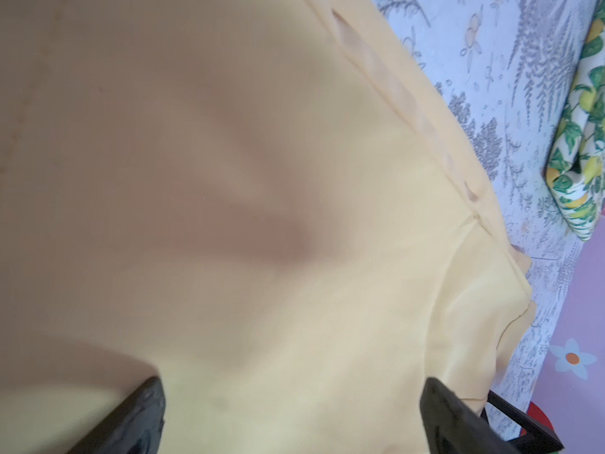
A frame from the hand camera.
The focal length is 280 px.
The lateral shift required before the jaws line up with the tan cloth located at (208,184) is 2.8 cm left.
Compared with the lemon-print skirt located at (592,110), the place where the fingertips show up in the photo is lower.
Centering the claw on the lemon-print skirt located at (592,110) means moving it 27.5 cm right and 6.1 cm up.
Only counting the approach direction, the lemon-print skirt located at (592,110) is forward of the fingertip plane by 21.6 cm.
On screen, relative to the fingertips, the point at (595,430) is lower.
